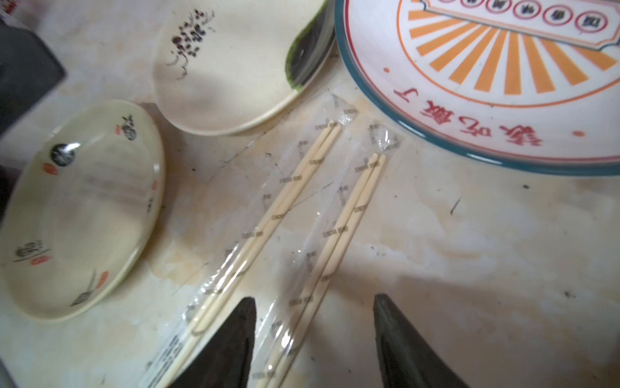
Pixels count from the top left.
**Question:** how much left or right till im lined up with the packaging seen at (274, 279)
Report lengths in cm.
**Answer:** It comes to 2.3 cm to the left.

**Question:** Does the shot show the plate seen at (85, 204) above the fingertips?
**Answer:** Yes.

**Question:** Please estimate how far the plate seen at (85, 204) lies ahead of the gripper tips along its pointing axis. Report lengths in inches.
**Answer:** Approximately 3.5 in.

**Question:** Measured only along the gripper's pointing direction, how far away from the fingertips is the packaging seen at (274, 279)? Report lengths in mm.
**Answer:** 29 mm ahead.

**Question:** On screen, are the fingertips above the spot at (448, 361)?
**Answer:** Yes.

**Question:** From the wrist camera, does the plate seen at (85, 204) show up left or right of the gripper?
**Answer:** left

